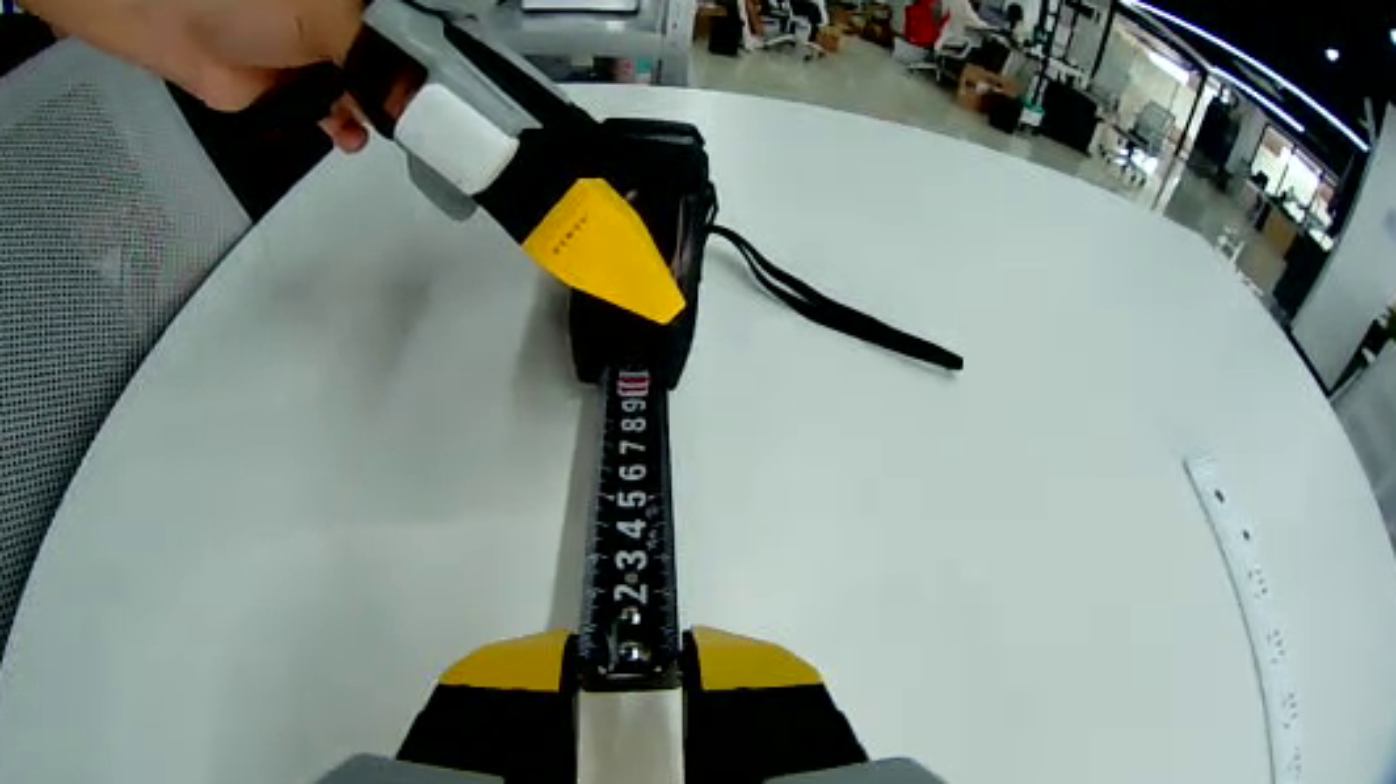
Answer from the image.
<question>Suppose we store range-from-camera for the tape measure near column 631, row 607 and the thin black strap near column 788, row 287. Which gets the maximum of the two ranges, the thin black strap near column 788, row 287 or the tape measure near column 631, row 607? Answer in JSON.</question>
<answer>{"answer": "the thin black strap"}</answer>
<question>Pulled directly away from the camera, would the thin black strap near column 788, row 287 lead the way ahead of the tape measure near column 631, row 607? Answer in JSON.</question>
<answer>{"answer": "yes"}</answer>
